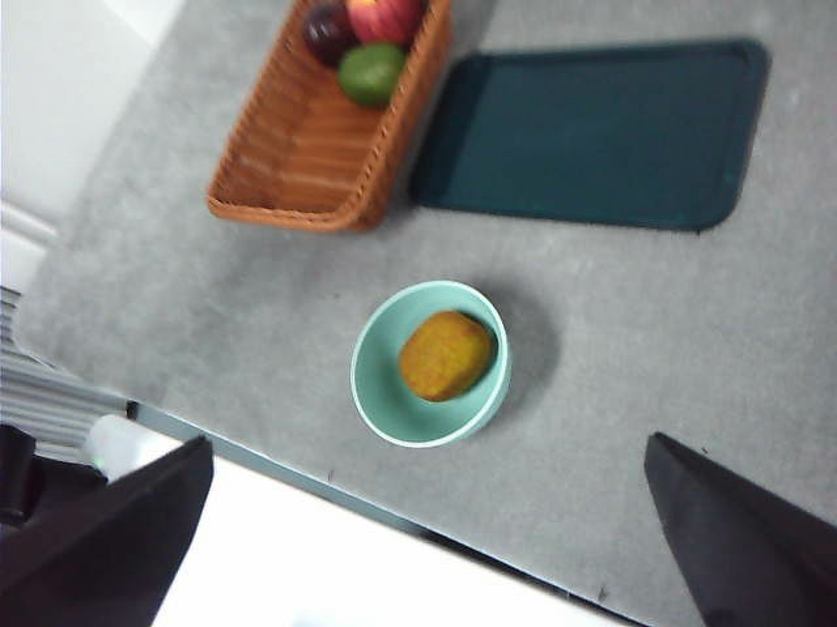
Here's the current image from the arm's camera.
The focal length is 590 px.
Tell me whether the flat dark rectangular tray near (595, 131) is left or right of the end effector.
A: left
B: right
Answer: B
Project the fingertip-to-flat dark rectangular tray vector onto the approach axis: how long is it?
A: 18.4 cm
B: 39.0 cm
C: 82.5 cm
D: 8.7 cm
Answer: B
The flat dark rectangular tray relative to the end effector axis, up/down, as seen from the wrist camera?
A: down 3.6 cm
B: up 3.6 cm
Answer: B
